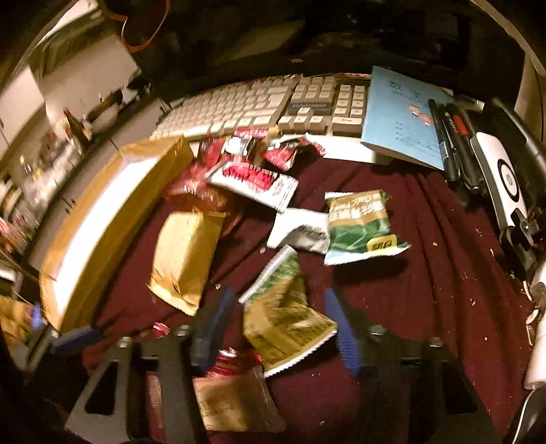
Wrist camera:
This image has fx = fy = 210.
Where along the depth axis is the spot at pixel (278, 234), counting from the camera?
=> The depth is 0.145 m.
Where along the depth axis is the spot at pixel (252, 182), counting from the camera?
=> The depth is 0.163 m.
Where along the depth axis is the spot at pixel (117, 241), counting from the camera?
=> The depth is 0.188 m.
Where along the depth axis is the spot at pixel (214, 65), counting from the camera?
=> The depth is 0.283 m.
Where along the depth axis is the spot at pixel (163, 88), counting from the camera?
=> The depth is 0.353 m.
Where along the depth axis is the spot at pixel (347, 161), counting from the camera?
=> The depth is 0.194 m.
